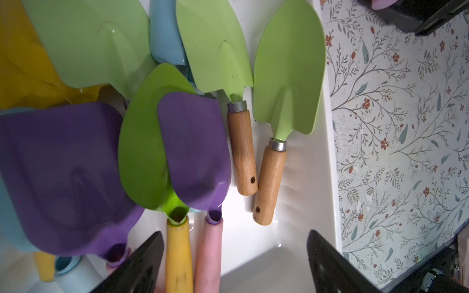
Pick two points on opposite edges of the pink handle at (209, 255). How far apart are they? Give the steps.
True size ~ 2.1 cm
Endpoints: (197, 254), (221, 256)
Size in the image = sqrt((221 - 197)**2 + (256 - 254)**2) = 24 px
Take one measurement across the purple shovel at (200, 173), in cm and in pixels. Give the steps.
True size ~ 14.7 cm
Endpoints: (185, 93), (220, 269)
Size in the image = sqrt((220 - 185)**2 + (269 - 93)**2) = 179 px
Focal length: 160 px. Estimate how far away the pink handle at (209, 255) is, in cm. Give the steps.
Distance from the camera = focal length * true size / size in the image = 160 * 2.1 / 24 = 14.0 cm
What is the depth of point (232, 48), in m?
0.146
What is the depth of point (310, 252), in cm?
9.1
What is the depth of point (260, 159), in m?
0.185
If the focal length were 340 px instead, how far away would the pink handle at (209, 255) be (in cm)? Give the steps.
Distance from the camera = focal length * true size / size in the image = 340 * 2.1 / 24 = 29.8 cm
